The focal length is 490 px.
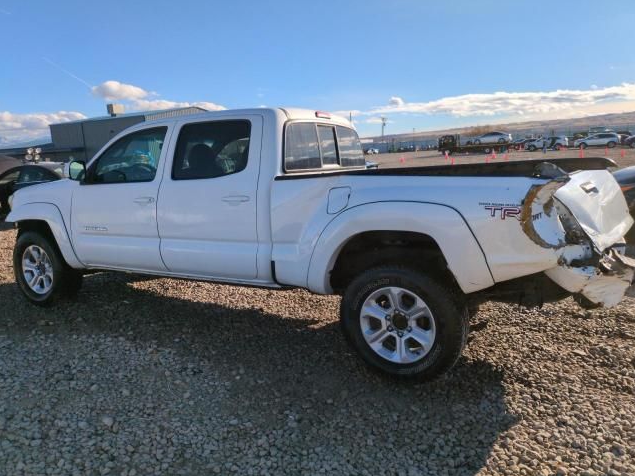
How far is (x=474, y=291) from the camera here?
323 centimetres

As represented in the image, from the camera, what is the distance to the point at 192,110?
31.5 meters

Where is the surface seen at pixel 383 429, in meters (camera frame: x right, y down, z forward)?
(0.41, 1.18, 3.02)

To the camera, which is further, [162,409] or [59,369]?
[59,369]

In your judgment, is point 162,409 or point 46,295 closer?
point 162,409

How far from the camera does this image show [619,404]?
3186 millimetres

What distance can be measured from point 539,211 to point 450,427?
141 cm

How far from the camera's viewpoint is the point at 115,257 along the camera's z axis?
15.9 ft

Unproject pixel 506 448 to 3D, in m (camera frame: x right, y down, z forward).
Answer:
(1.08, 1.20, 2.80)

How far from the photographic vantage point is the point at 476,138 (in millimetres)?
62302

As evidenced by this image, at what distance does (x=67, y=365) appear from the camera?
12.9ft

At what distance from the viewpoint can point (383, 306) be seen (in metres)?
3.55

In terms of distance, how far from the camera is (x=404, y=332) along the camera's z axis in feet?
11.3

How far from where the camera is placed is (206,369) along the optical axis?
3831mm

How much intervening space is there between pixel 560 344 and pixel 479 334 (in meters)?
0.65

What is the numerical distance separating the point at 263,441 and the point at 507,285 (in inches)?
73.5

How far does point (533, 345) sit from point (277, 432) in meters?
2.35

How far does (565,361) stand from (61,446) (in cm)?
354

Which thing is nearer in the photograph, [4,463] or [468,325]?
[4,463]

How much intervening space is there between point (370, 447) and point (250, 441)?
71 cm

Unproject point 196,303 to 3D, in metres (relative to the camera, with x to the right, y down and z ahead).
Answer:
(-1.36, 0.74, 5.53)

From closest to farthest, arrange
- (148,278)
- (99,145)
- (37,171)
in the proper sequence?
(148,278), (37,171), (99,145)

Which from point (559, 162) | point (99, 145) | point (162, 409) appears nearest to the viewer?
point (162, 409)
